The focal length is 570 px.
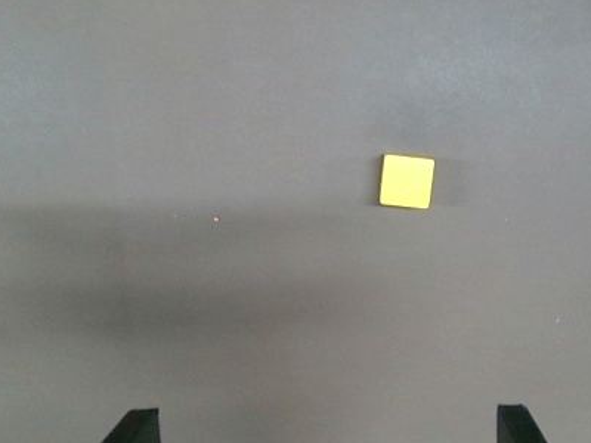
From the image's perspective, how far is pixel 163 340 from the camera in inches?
26.54

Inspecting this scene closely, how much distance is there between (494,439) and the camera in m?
0.639

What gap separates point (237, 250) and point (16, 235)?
0.813 ft

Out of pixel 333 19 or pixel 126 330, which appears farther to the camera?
pixel 126 330

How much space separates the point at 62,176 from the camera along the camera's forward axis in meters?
0.657

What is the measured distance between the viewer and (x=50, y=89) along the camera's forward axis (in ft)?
2.108

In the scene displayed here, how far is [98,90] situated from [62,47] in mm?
57

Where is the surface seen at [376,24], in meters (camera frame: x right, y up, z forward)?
(0.083, 0.204, 0.582)

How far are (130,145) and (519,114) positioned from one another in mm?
417

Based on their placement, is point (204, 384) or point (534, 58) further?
point (204, 384)

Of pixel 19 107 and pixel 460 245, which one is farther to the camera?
pixel 19 107

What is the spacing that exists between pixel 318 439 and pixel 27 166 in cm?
44.7

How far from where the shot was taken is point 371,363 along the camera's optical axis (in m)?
0.644

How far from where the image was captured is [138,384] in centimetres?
68.8

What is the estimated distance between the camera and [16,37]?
2.094ft

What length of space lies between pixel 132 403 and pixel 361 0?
0.520 meters

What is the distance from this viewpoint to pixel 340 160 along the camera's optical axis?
611 millimetres

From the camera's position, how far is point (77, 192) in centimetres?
65.8

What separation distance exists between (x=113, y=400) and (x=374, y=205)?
1.247ft

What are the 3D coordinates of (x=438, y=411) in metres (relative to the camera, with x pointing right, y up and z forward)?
(0.163, -0.217, 0.642)

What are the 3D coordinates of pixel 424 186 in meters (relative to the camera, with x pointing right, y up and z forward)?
(0.130, 0.035, 0.564)
